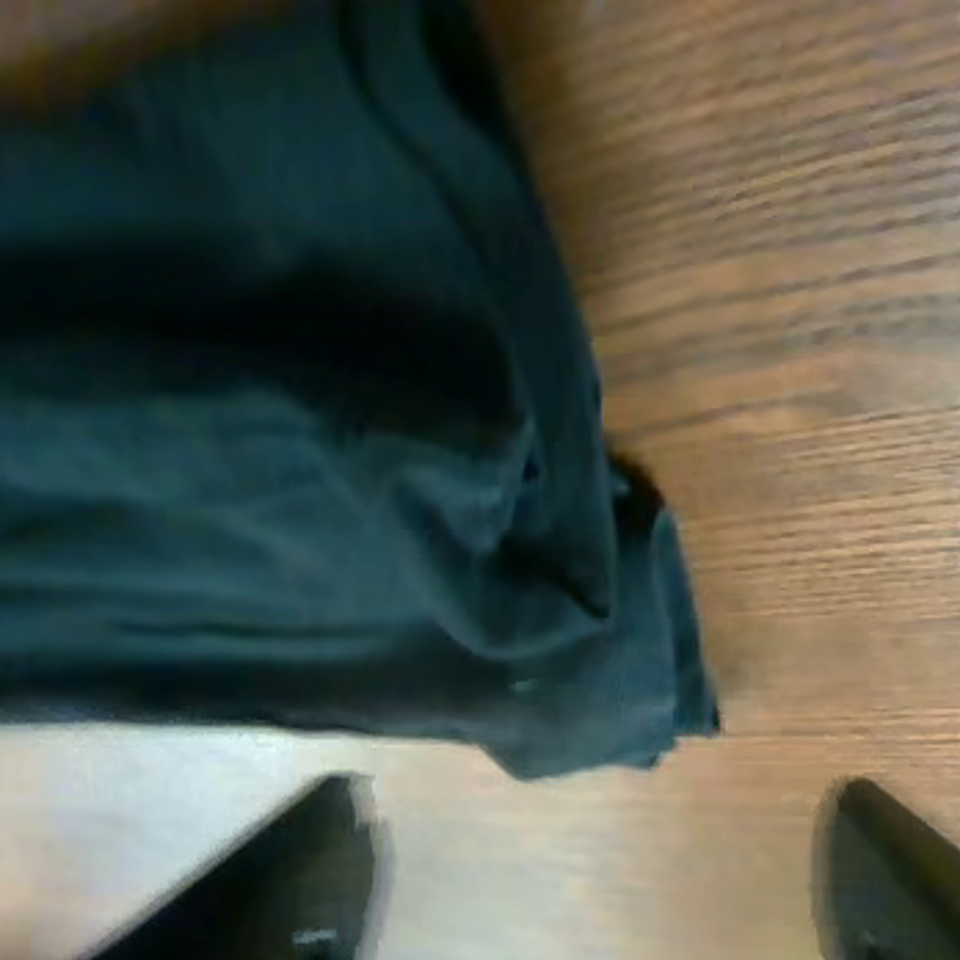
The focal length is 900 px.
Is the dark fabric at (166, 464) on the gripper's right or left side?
Left.

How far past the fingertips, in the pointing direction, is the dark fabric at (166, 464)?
~6.5 cm.

